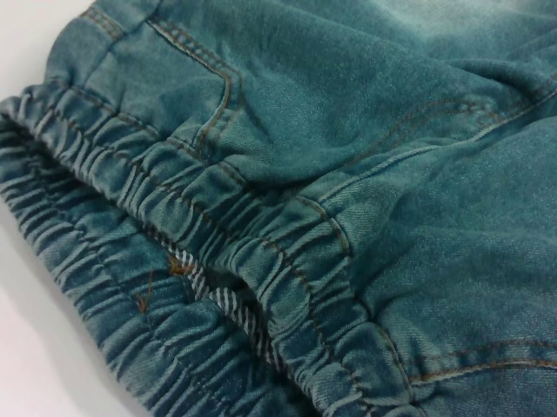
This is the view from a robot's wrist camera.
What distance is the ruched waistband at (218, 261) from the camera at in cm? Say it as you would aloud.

Twenty-one centimetres.

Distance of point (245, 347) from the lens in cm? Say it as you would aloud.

Twenty centimetres.

